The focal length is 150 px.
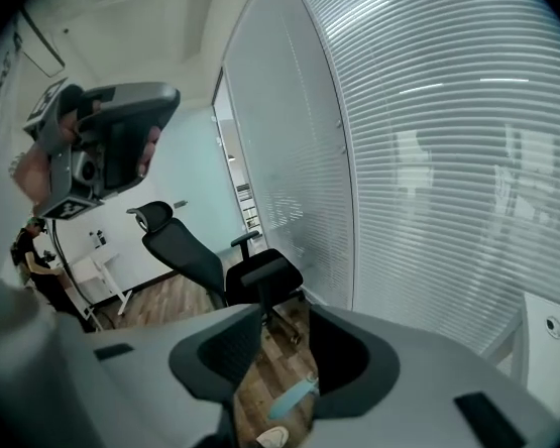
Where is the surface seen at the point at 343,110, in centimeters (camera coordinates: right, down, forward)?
(22.1, -40.9, 45.0)

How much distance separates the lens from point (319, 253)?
2.866ft

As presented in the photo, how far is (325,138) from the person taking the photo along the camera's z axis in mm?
570

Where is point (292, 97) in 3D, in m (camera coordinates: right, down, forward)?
(0.052, -0.621, 0.627)

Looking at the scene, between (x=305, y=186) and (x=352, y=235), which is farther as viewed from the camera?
(x=305, y=186)

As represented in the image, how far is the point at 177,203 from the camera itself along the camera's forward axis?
179.1 centimetres

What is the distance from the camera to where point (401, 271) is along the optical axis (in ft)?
1.483

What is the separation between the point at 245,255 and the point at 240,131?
1074 mm

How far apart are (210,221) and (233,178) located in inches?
28.97

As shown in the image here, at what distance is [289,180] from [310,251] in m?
0.468

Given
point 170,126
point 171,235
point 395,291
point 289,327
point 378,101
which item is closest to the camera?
point 378,101

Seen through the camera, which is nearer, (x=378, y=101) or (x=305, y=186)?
(x=378, y=101)

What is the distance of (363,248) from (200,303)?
1527 millimetres

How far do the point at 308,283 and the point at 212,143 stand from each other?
2128 millimetres

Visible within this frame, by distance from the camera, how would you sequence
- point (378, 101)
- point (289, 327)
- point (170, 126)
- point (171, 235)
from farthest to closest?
point (170, 126) → point (289, 327) → point (171, 235) → point (378, 101)

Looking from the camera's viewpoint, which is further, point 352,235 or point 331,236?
point 331,236

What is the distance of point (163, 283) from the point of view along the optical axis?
68.60 inches

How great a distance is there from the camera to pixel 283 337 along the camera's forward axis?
2.870ft

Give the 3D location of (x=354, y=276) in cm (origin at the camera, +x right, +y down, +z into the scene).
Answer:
(35.3, 25.0, 64.7)

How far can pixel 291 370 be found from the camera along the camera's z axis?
2.139 ft

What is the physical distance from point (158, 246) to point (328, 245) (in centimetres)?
81.6

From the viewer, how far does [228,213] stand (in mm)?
2194

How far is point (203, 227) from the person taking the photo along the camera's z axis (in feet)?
6.617
